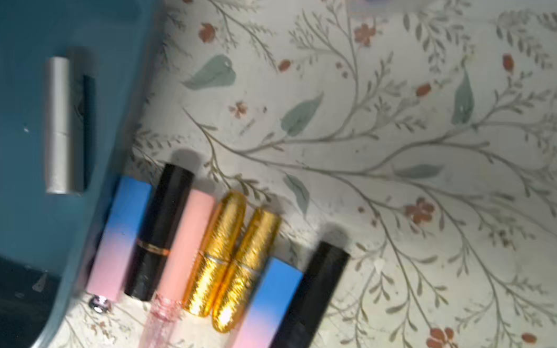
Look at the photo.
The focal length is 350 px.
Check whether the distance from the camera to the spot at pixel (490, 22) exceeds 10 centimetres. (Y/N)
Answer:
Y
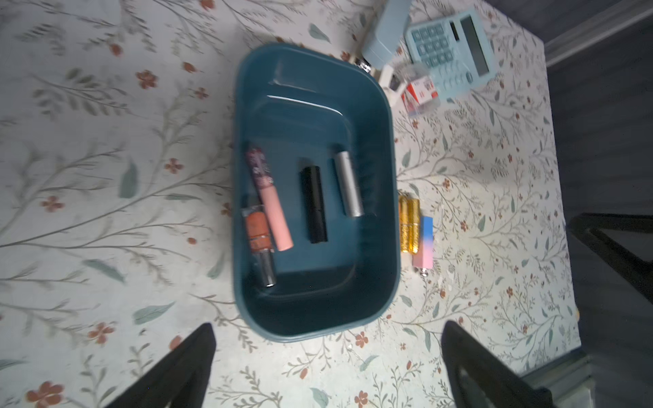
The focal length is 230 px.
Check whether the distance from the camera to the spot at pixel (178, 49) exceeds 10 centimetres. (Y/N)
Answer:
Y
